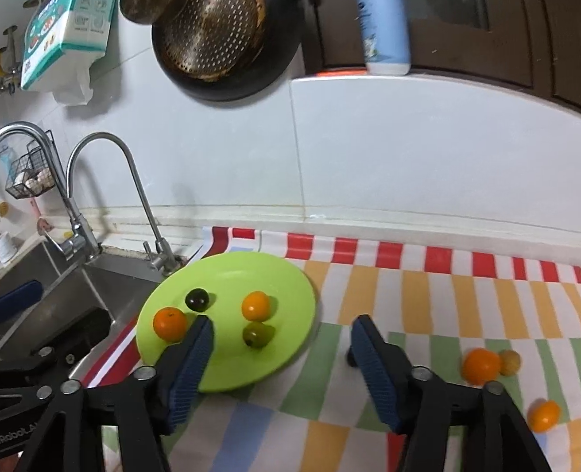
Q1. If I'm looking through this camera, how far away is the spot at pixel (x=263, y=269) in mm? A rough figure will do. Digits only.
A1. 368

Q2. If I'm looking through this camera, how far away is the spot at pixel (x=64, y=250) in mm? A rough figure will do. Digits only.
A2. 438

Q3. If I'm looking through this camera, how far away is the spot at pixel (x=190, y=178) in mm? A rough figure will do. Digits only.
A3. 444

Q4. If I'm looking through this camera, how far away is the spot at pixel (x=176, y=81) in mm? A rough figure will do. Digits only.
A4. 324

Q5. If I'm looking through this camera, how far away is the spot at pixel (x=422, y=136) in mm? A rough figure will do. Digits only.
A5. 302

